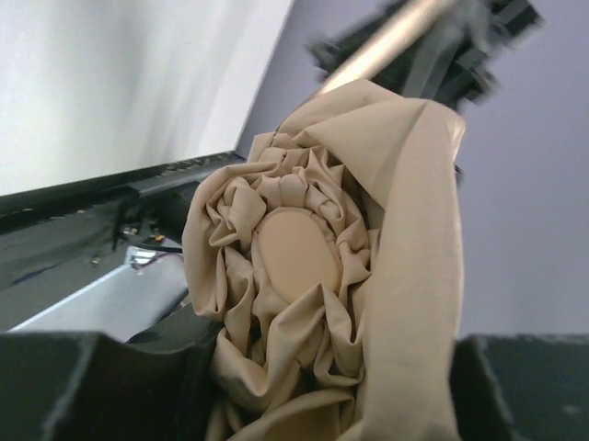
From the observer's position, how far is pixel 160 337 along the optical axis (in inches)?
2.78

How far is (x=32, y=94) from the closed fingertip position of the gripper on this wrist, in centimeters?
25.3

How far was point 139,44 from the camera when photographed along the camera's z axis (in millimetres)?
343

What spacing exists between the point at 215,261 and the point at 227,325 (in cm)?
1.9

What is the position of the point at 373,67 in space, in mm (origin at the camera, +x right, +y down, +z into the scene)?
(37, -74, 172)

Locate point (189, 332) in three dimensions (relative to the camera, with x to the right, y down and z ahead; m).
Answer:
(-0.022, 0.023, 0.075)

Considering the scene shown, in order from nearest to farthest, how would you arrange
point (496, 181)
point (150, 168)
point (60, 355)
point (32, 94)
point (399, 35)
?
1. point (60, 355)
2. point (399, 35)
3. point (32, 94)
4. point (150, 168)
5. point (496, 181)

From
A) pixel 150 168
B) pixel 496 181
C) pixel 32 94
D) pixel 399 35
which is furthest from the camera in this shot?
pixel 496 181

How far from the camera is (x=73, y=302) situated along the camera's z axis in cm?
44.5

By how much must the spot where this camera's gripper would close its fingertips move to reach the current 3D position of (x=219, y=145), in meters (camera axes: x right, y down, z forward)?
(-0.137, -0.156, 0.504)

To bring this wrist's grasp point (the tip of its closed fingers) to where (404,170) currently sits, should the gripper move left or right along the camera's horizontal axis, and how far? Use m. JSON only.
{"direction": "right", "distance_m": 0.024}

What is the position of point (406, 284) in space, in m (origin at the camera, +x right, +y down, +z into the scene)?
(0.020, 0.011, 0.064)

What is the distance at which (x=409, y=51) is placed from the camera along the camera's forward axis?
0.531ft

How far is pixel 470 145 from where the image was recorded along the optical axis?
0.671m

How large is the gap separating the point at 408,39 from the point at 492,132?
23.78 inches

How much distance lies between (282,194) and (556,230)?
79.5cm

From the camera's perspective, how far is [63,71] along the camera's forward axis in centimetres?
28.0

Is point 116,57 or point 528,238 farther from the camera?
point 528,238

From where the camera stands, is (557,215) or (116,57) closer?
(116,57)

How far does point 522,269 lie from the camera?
730mm

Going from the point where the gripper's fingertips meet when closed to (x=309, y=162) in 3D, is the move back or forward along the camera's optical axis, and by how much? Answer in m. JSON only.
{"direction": "back", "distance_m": 0.053}

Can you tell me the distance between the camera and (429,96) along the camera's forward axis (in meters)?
0.165

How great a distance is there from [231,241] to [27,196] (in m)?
0.307

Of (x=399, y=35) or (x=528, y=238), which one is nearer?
(x=399, y=35)

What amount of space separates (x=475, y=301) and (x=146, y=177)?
695 mm

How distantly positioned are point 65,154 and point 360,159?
32.8cm

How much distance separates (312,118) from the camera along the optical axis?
0.110 m
